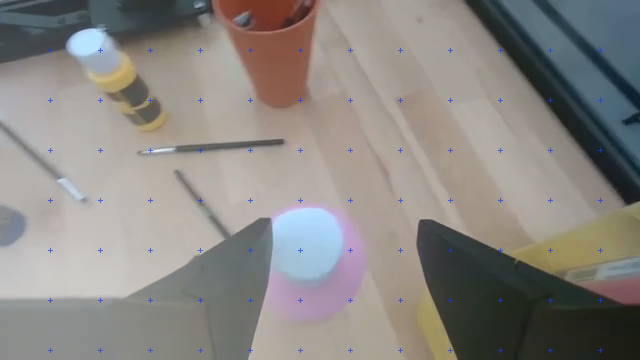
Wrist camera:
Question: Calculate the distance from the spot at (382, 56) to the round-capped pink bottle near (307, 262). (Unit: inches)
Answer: 12.2 in

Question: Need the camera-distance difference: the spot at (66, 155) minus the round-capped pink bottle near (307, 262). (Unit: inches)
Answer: 7.8 in

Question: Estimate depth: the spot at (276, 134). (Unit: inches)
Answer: 12.6 in

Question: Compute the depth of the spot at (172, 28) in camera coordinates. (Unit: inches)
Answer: 14.9 in

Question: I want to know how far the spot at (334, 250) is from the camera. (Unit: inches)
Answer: 4.4 in

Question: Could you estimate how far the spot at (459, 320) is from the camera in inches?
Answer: 3.2 in

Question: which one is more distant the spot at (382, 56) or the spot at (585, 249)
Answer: The spot at (382, 56)

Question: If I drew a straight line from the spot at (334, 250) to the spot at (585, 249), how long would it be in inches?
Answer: 10.0 in

